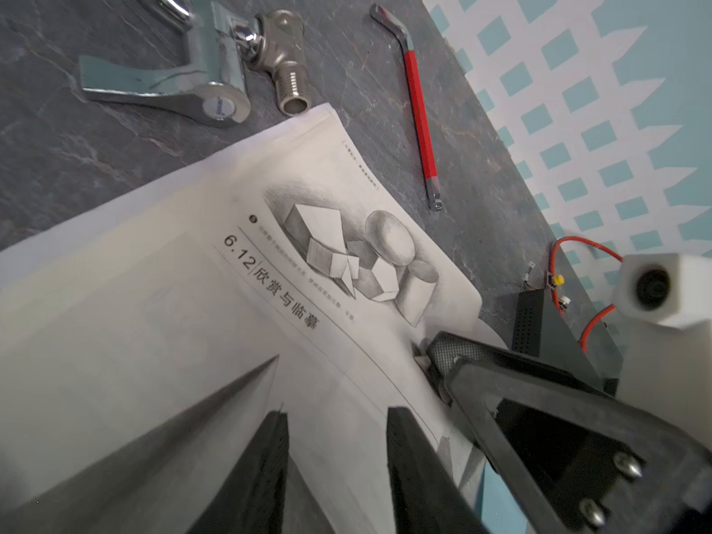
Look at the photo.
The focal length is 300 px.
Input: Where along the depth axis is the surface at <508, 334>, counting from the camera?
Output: Somewhere near 12.4 in.
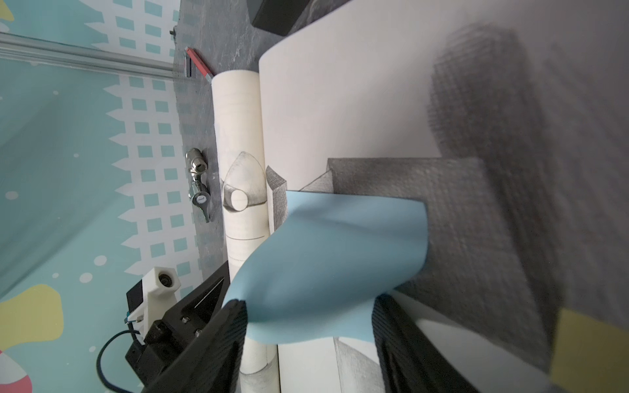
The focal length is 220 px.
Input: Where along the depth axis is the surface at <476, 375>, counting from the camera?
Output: Somewhere near 3.0 in.
